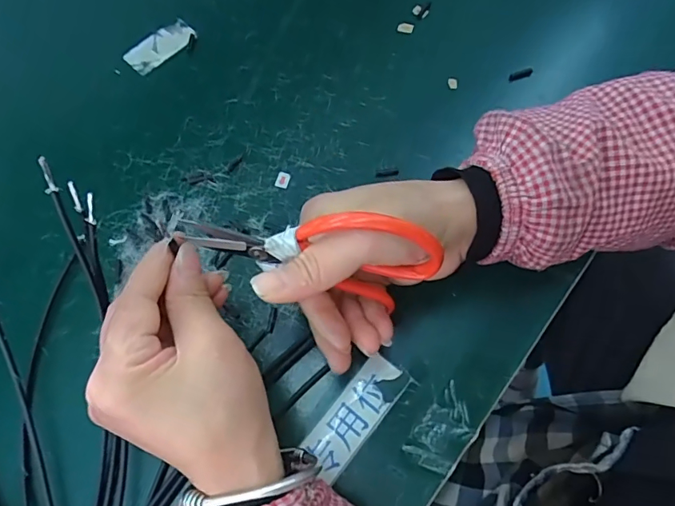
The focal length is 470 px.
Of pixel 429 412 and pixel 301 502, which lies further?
pixel 429 412

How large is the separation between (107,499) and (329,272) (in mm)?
197

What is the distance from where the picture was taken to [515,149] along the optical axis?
0.803ft

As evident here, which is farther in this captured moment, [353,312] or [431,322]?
[431,322]

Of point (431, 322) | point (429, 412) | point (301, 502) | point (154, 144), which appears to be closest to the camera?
point (301, 502)

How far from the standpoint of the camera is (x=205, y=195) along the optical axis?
0.341 m

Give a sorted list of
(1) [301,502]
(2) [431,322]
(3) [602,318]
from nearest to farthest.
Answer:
(1) [301,502] < (2) [431,322] < (3) [602,318]

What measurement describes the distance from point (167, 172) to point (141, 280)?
156 millimetres

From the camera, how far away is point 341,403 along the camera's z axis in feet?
0.943

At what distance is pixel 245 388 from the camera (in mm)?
210

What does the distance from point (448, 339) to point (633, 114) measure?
16.6 centimetres

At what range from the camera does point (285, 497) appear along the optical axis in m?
0.203

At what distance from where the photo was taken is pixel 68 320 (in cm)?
31.3

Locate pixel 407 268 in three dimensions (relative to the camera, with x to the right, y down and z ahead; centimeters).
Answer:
(3.5, 0.8, 23.6)

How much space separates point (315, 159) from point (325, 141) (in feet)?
0.059

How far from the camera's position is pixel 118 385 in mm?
191

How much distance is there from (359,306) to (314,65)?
21.8 cm

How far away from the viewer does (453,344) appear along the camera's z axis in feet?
1.008

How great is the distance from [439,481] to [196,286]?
0.177 m

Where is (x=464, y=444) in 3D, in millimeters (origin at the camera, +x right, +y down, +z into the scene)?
(74, 112, 278)

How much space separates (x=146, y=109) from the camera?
14.58 inches

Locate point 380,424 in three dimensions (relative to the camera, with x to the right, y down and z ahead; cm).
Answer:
(2.5, 10.2, 28.3)

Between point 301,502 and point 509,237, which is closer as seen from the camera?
point 301,502
